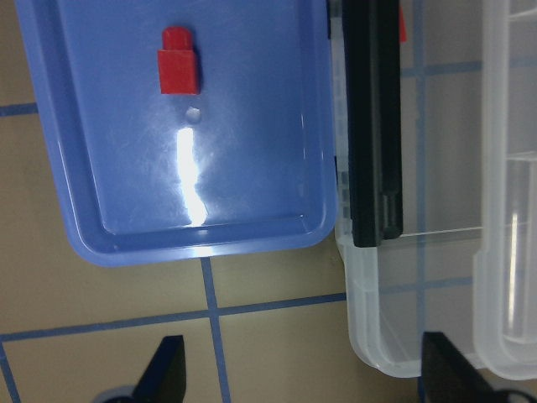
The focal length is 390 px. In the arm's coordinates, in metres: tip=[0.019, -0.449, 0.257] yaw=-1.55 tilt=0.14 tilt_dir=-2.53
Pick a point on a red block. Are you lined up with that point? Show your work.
Red block: pixel (178, 62)
Spot straight below the gripper: (264, 203)
Error right in the picture ≈ -0.073 m
Error up in the picture ≈ 0.137 m
Picture right, in the arm's axes = (cos(yaw), sin(yaw)) = (cos(-1.55), sin(-1.55)) = (0.021, -1.000)
Picture up, in the arm's axes = (-sin(yaw), cos(yaw)) = (1.000, 0.021)
Move = error right · picture right + error up · picture up = -0.073 · (0.021, -1.000) + 0.137 · (1.000, 0.021) = (0.135, 0.076) m
Target = tip + move = (0.019, -0.449) + (0.135, 0.076) = (0.154, -0.373) m
Distance to move = √(0.135² + 0.076²) = 0.155 m
Lined up (within 0.02 m)? 0.155 ≥ 0.02, so no
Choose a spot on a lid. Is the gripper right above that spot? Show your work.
Lid: pixel (219, 171)
Spot straight below the gripper: (264, 203)
Error right in the picture ≈ -0.045 m
Error up in the picture ≈ 0.035 m
Picture right, in the arm's axes = (cos(yaw), sin(yaw)) = (cos(-1.55), sin(-1.55)) = (0.021, -1.000)
Picture up, in the arm's axes = (-sin(yaw), cos(yaw)) = (1.000, 0.021)
Move = error right · picture right + error up · picture up = -0.045 · (0.021, -1.000) + 0.035 · (1.000, 0.021) = (0.034, 0.046) m
Target = tip + move = (0.019, -0.449) + (0.034, 0.046) = (0.053, -0.403) m
Distance to move = √(0.034² + 0.046²) = 0.057 m
Lined up (within 0.02 m)? 0.057 ≥ 0.02, so no
